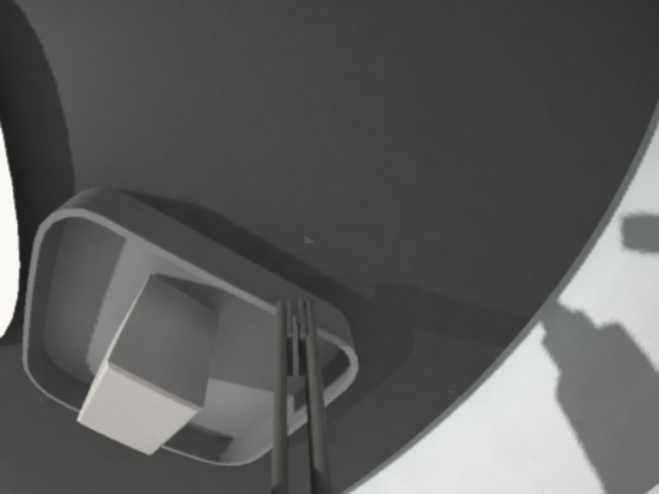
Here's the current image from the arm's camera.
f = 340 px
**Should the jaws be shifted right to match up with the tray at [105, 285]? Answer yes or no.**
No

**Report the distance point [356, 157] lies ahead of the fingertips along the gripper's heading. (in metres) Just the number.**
0.03

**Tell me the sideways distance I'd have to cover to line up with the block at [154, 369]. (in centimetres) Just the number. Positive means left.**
5

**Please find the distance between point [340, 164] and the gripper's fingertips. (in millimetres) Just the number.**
66

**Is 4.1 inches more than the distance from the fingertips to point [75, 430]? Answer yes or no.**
No

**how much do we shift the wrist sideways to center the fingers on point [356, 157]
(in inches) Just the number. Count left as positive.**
-1

